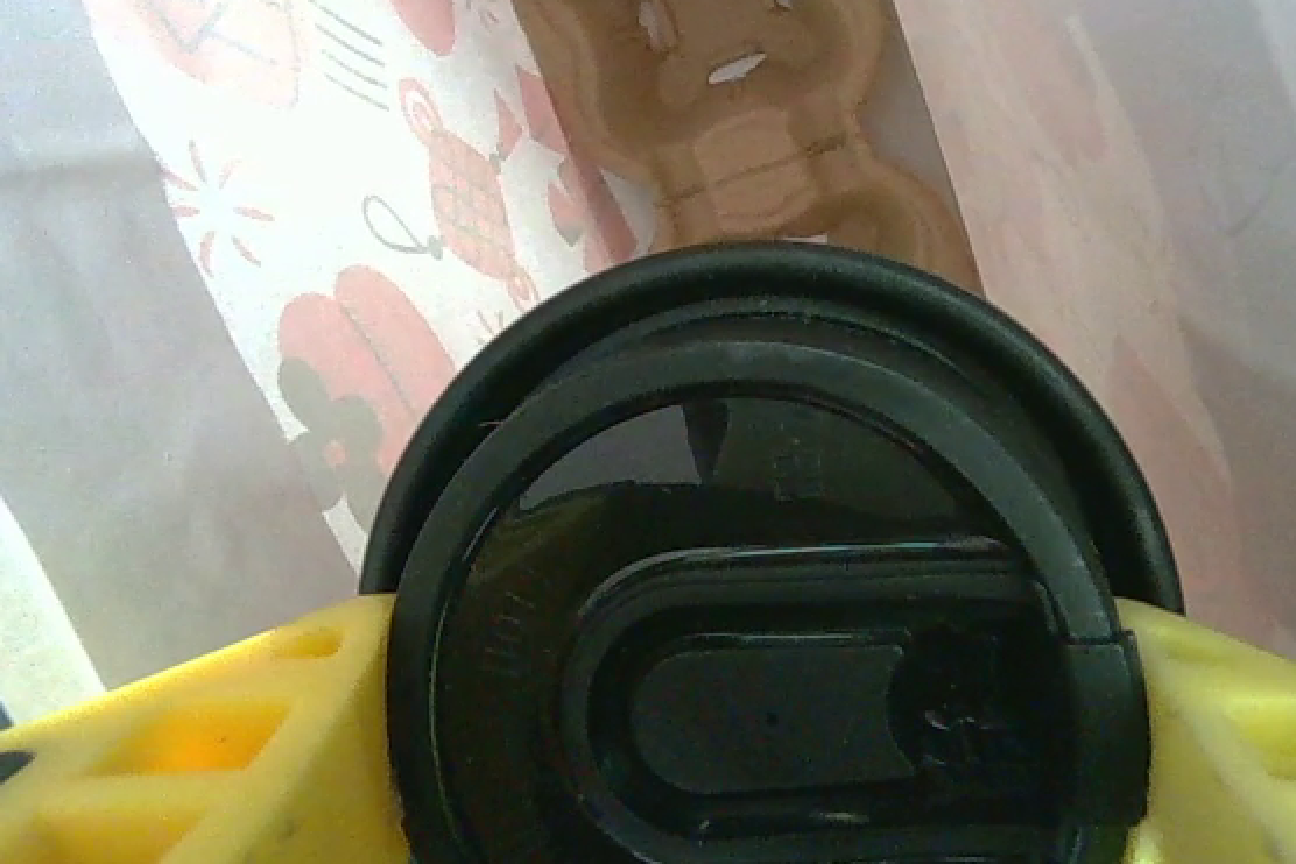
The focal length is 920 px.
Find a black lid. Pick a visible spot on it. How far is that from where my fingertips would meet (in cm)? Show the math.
Where the fingertips would meet: pixel (754, 655), depth: about 9.4 cm
Black lid: pixel (758, 543), depth: about 8.7 cm
Forward = object depth - fingertip depth = 8.7 - 9.4 = -0.7 cm
Right of the fingertips: about 0.0 cm
Down from the fingertips: about -1.3 cm
Straight-line distance = sqrt(forward^2 + right^2 + down^2) = sqrt((-0.7)^2 + 0.0^2 + (-1.3)^2) = 1.5 cm
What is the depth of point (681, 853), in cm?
8.2
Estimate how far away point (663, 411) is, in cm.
8.6
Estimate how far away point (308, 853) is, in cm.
7.0
